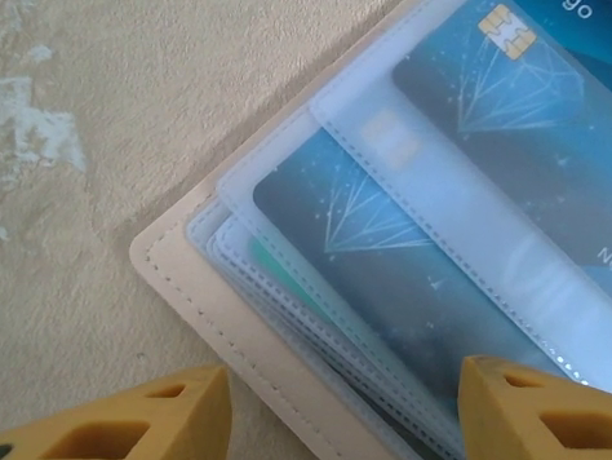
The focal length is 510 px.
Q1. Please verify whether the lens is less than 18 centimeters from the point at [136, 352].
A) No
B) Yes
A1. B) Yes

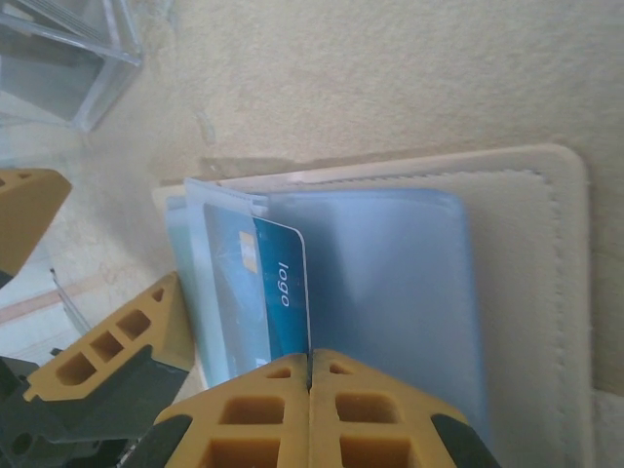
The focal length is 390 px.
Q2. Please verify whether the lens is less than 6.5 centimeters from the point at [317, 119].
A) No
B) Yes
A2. A) No

